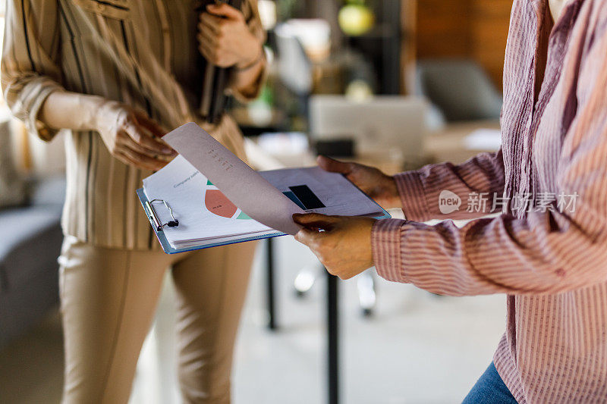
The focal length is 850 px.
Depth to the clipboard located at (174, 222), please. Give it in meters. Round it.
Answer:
1.01 m
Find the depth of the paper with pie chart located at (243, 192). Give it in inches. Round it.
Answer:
38 in
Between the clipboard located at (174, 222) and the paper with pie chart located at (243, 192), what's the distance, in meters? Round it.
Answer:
0.10 m
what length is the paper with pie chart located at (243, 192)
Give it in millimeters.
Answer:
295 mm
